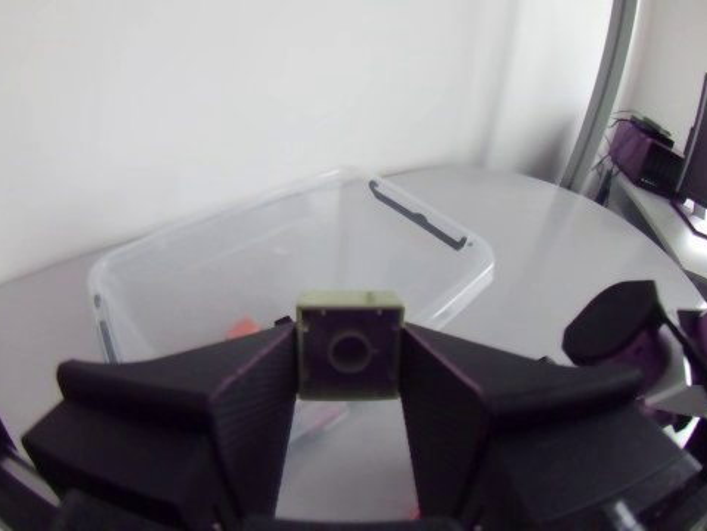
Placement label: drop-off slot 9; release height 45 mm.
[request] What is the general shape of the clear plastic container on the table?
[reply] The container is rectangular with rounded corners.
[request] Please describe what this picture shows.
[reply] A dark gripper holds a small pale yellowish block above a light-coloured table on which a clear plastic container rests, with a white wall behind it.
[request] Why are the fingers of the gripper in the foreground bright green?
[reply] The gripper fingers are not bright green; they are dark, close to black.
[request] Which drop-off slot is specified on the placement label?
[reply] The placement label specifies drop-off slot 9.
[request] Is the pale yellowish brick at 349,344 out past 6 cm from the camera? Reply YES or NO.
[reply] YES
